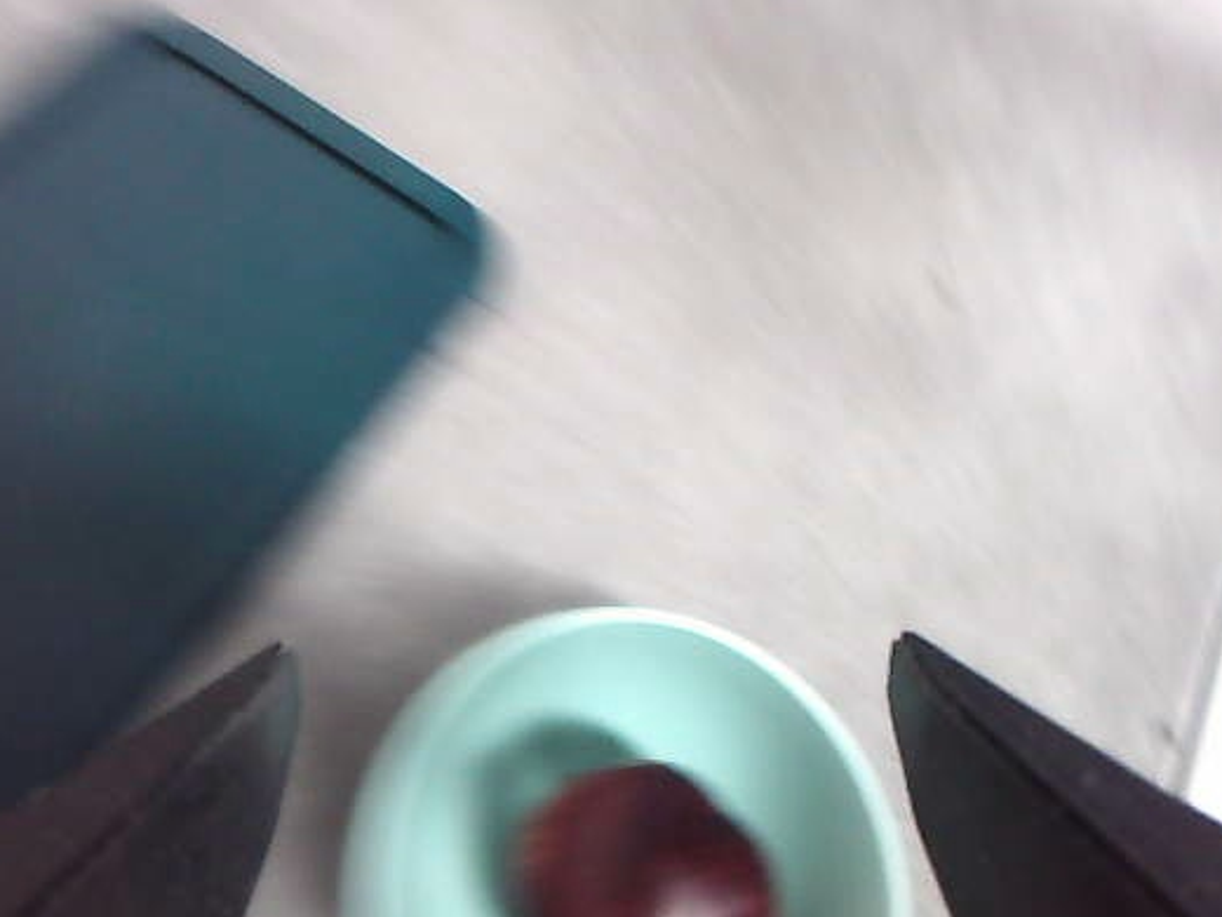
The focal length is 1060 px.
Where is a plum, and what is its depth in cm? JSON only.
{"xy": [649, 873], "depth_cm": 23.4}
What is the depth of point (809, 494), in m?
0.345
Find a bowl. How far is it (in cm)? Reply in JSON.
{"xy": [442, 791], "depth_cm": 28.4}
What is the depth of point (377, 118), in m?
0.378
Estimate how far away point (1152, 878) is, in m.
0.074
